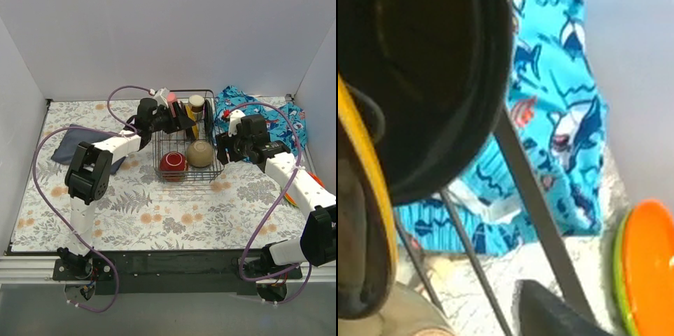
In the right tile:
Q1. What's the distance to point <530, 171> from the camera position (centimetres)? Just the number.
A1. 25.6

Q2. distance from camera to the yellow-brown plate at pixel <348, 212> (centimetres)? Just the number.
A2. 14.1

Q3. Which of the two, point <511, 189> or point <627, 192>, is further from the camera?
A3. point <627, 192>

